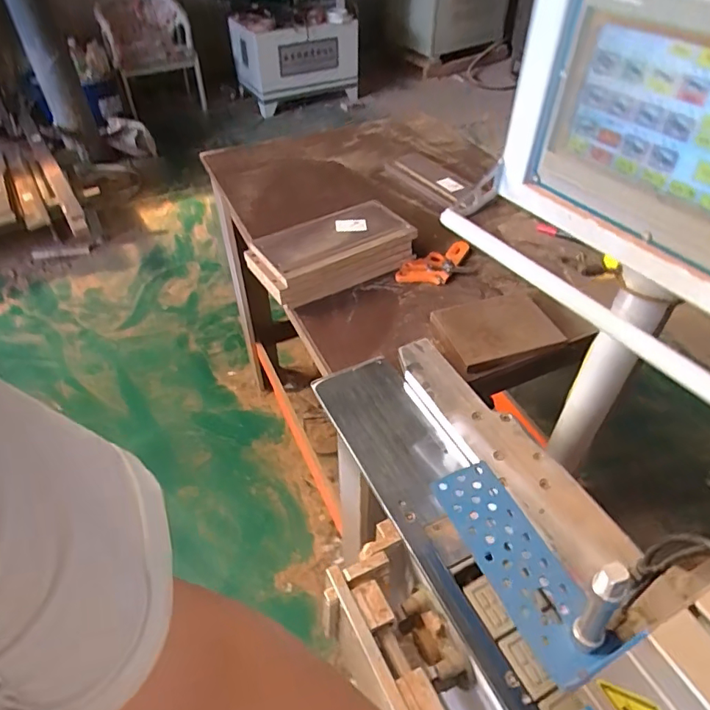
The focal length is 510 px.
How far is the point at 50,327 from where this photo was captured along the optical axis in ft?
7.089

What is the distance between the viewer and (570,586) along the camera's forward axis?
52.6cm

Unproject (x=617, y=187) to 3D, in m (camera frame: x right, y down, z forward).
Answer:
(0.293, -0.187, 0.570)

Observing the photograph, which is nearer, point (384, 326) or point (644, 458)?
point (384, 326)

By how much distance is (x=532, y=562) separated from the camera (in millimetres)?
536

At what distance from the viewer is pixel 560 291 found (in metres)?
0.539

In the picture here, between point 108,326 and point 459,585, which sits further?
point 108,326

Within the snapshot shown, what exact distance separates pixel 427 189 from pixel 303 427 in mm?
901

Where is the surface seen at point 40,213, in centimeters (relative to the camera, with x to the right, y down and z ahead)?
(-141.6, -63.8, 230.4)

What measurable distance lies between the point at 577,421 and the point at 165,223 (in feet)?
7.729

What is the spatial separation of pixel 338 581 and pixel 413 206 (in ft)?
2.933

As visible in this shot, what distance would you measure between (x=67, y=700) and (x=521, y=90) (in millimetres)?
715

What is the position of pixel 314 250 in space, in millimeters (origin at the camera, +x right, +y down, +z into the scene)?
(-75, -195, 959)

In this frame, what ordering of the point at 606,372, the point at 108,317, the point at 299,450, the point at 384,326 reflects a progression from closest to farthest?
the point at 606,372
the point at 384,326
the point at 299,450
the point at 108,317

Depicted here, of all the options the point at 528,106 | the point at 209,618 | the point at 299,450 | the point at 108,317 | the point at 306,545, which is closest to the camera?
the point at 209,618

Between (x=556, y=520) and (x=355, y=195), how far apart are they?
0.887 m

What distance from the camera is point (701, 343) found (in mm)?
2259

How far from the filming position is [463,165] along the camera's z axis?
1459 mm

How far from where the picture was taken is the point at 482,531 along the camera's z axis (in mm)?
560

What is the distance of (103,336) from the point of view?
217.6 centimetres

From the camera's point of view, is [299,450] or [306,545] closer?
[306,545]

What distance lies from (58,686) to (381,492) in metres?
0.475

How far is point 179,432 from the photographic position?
5.765 feet
